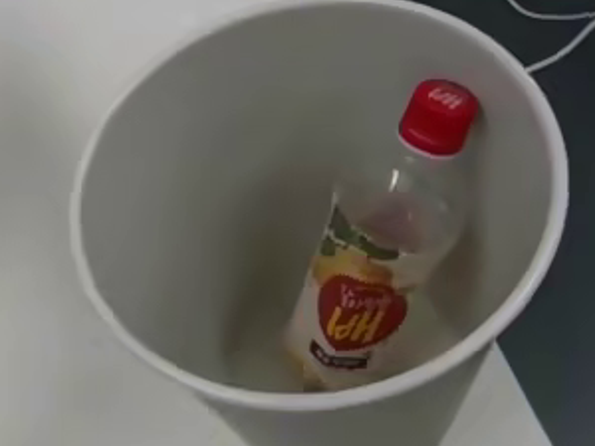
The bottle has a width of 0.058 m.
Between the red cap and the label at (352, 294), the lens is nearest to the red cap.
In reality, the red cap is 0.029 m wide.
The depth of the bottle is 0.384 m.
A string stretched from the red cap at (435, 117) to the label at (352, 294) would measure 0.101 m.
